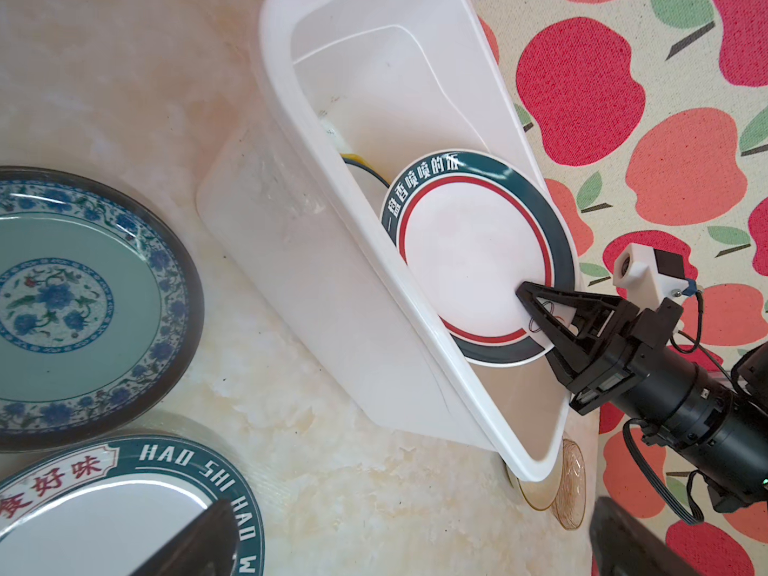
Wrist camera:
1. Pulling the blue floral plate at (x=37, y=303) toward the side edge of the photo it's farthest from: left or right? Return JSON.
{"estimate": "right"}
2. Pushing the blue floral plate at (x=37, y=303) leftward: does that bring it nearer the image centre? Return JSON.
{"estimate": "no"}
